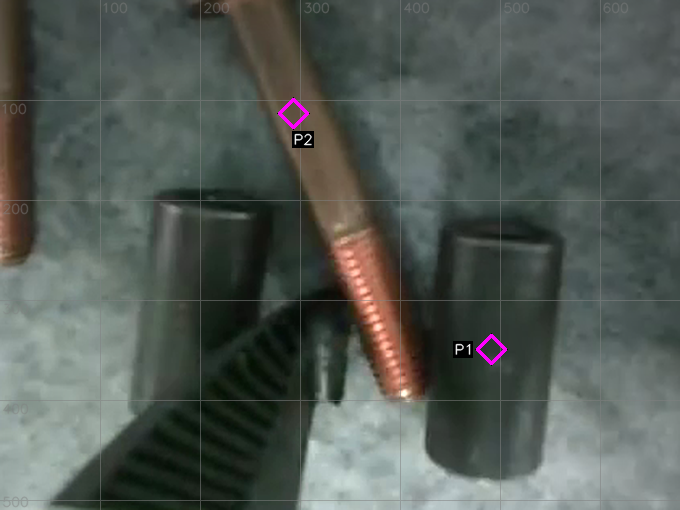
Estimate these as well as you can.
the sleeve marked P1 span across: 1.8 cm
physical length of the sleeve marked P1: 3.8 cm
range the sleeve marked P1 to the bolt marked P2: 4.5 cm
